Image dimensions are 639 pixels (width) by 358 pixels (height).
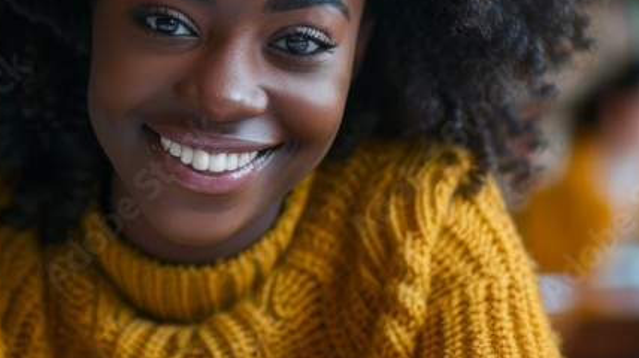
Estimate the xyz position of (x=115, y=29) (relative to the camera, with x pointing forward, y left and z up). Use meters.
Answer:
(1.12, 0.17, 0.12)

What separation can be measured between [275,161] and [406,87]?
0.55 ft

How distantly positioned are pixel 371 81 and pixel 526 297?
0.83 feet

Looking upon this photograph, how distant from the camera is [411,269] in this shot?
3.82ft

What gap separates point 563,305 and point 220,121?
197 cm

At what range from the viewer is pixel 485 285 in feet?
3.83

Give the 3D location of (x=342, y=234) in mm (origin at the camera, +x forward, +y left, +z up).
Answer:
(1234, -20, -49)

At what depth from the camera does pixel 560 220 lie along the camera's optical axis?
378 centimetres

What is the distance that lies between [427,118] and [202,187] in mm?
237

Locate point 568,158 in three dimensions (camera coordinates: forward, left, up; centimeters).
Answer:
(418, -74, 6)

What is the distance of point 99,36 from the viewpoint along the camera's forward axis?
114 cm

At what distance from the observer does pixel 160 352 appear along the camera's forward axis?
117cm

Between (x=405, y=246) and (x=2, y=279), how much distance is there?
0.36 m

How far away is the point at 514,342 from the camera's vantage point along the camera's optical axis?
1.14 m

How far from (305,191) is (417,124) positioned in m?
0.12

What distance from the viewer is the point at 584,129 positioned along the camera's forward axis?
398 centimetres

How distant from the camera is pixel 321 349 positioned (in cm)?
121

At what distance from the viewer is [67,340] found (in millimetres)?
1220
